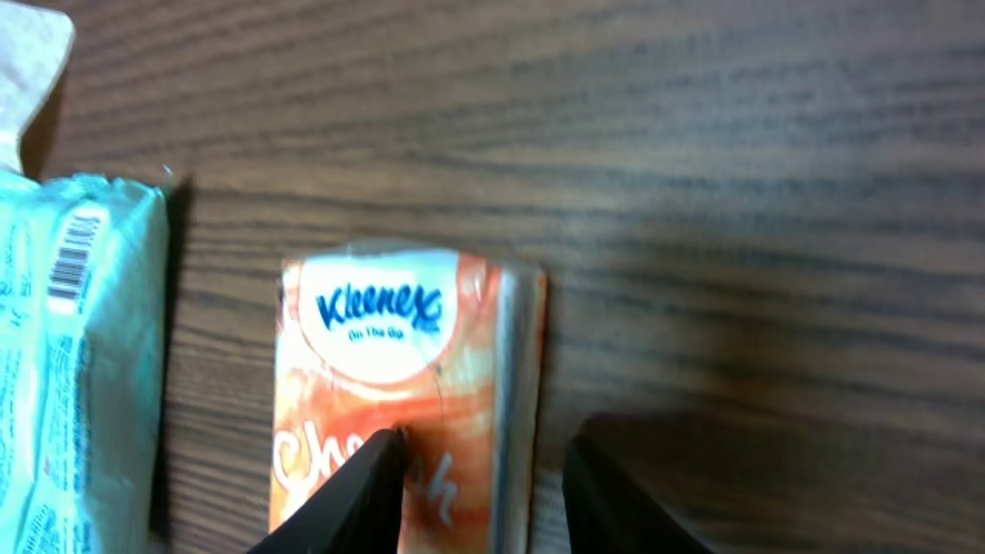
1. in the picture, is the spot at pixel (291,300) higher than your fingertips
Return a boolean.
true
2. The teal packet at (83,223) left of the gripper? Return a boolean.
true
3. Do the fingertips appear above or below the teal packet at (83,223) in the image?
below
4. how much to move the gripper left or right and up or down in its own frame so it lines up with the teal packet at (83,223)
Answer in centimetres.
left 11.3, then up 2.7
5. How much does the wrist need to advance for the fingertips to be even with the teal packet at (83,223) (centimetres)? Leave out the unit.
5.9
